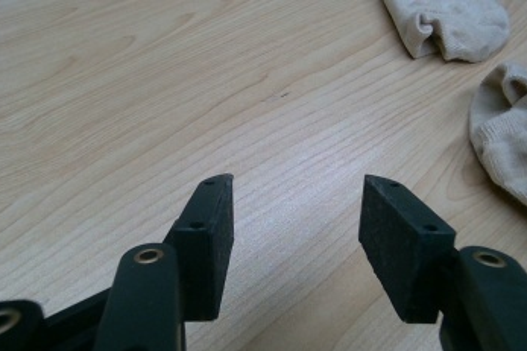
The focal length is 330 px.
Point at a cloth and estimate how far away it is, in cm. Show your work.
Position in the image: (460, 26)
Opposite edges: (398, 31), (508, 31)
Apparent span = 508 − 398 = 110 px
True span ≈ 7.9 cm
Depth = focal length × true span / apparent span = 330 × 7.9 / 110 = 23.7 cm
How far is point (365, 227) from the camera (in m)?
0.107
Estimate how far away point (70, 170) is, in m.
0.170
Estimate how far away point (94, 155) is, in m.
0.176
